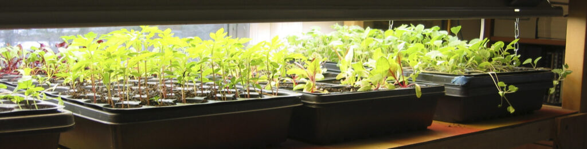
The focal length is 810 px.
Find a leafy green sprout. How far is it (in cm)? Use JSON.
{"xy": [309, 74], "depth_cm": 129.6}
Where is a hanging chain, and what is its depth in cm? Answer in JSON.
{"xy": [516, 34], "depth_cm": 169.5}
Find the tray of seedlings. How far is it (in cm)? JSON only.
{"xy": [357, 100], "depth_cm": 125.4}
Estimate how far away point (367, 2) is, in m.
1.165
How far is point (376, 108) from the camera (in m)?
1.286
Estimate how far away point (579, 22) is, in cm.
167.4
